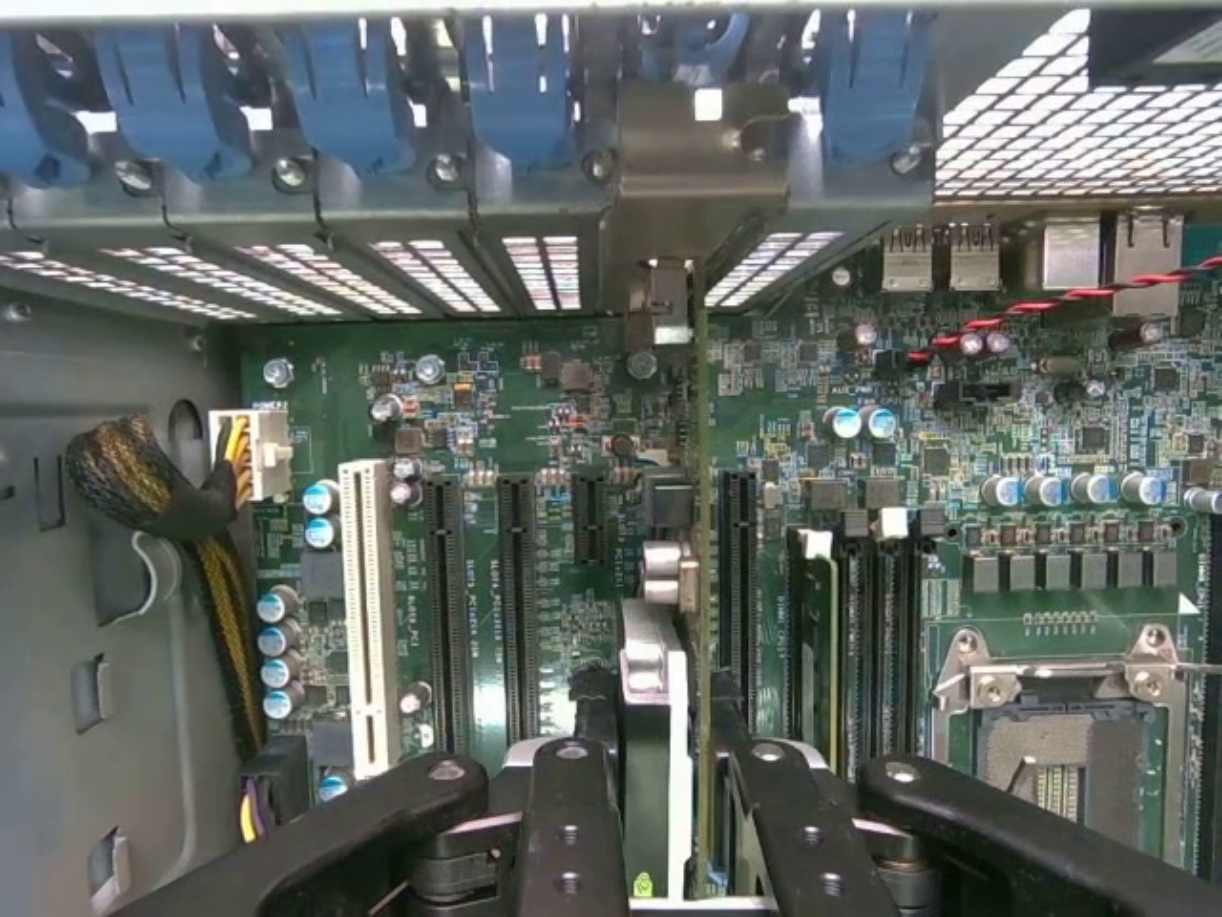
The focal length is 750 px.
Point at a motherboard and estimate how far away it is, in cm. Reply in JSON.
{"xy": [961, 558], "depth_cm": 21.5}
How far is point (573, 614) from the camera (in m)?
0.214
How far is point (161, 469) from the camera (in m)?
0.144
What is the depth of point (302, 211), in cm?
9.9
